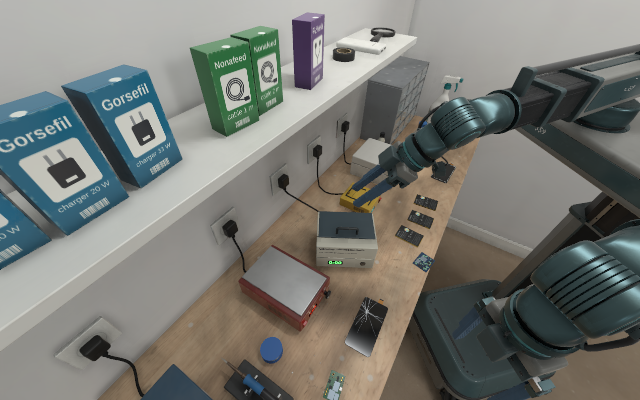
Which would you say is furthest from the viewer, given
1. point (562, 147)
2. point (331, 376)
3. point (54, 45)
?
point (562, 147)

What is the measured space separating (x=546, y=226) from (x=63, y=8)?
2197 millimetres

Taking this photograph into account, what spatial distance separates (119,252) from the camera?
30.4 centimetres

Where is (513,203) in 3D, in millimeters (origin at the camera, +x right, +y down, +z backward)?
(1200, 22, -1698)

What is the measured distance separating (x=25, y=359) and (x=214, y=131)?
49.2cm

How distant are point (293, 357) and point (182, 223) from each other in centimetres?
42.6

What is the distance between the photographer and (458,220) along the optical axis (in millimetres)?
1976

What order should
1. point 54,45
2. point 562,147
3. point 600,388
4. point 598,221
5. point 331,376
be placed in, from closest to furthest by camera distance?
1. point 54,45
2. point 331,376
3. point 562,147
4. point 598,221
5. point 600,388

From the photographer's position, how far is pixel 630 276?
0.734ft

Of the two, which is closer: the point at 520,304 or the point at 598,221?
the point at 520,304

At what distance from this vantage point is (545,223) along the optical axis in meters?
1.665

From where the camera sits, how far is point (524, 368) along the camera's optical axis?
308 mm

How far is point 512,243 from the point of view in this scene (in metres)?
1.849

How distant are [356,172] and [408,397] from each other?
1090mm

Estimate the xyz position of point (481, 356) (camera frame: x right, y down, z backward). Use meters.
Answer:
(0.702, 0.680, -1.190)

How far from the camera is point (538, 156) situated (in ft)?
4.836

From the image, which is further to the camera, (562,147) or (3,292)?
(562,147)

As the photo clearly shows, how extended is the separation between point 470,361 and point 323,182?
0.994 metres

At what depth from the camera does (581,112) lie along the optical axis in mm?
554

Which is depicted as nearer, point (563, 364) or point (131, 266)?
point (563, 364)

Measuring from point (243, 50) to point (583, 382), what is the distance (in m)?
2.043

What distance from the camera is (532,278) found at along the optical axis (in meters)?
0.267

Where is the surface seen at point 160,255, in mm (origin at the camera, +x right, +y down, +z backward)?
(-357, 124, -613)
